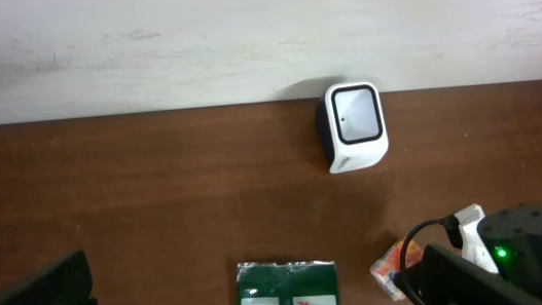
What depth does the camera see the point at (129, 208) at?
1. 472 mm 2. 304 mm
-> 1
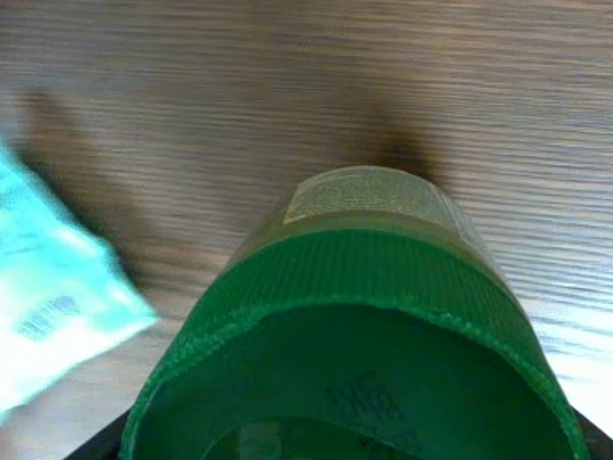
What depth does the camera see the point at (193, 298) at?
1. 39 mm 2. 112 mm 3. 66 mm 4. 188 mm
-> 4
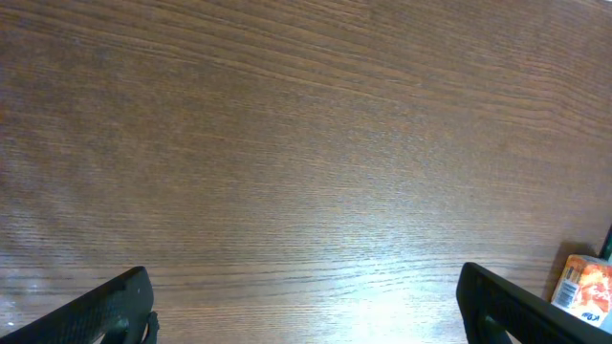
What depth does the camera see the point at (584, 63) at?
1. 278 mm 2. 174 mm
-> 1
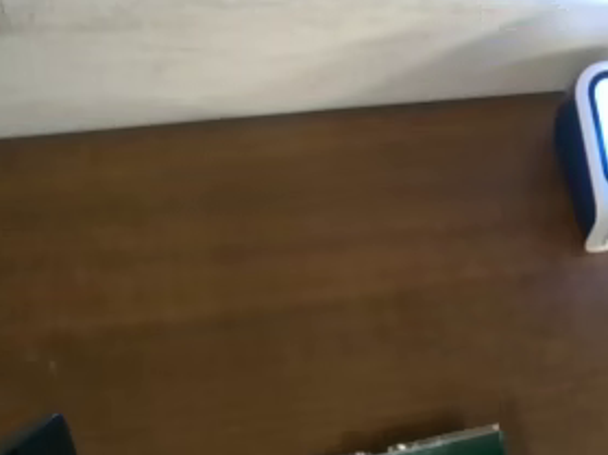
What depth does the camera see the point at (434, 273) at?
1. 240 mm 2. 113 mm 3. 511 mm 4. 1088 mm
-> 3
